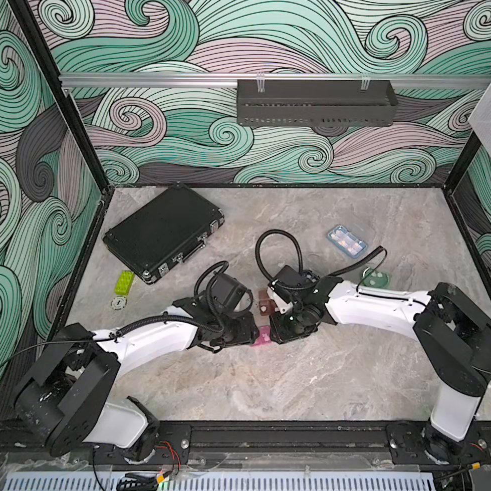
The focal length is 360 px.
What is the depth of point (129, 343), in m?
0.50
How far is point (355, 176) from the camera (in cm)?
124.9
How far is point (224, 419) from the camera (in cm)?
78.4
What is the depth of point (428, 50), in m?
0.93
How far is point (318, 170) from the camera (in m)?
1.24
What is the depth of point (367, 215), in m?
1.17
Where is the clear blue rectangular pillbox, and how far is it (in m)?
(350, 243), 1.079 m
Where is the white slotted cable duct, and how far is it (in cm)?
(89, 485), 70.7 cm
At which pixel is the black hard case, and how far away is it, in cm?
(153, 239), 102.3 cm
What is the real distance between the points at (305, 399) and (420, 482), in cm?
26.0
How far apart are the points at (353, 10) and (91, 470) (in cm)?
113.8
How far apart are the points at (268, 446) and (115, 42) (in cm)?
100.2
